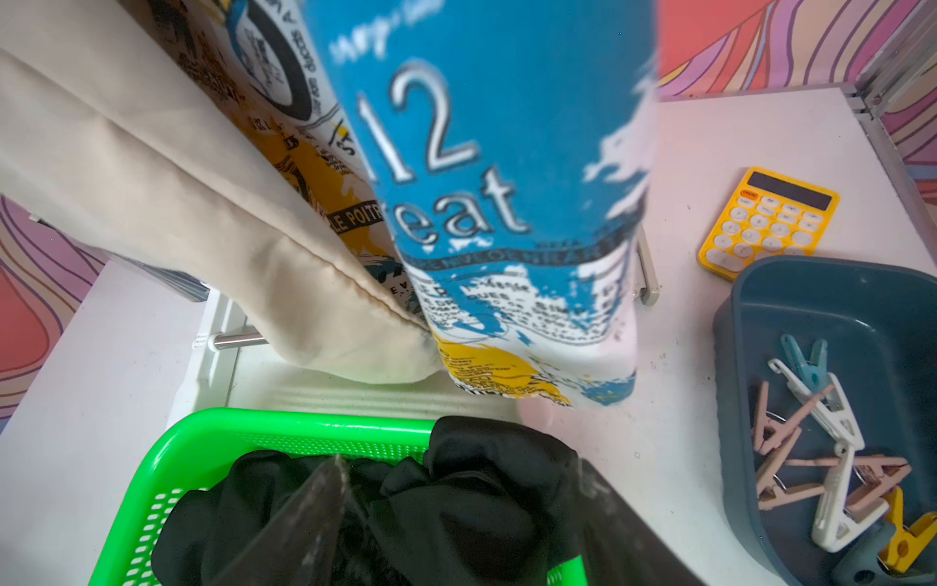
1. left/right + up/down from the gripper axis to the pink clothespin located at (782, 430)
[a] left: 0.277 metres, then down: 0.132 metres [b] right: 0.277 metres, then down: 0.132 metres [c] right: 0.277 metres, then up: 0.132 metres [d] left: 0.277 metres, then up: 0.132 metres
b
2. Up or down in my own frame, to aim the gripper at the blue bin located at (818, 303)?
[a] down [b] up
a
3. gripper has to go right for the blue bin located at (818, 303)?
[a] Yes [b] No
a
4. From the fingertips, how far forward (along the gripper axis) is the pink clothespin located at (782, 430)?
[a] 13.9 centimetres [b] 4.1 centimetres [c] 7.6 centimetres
a
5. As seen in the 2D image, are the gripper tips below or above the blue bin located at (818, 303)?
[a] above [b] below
b
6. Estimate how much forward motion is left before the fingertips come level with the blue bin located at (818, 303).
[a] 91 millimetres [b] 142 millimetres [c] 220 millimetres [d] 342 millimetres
c
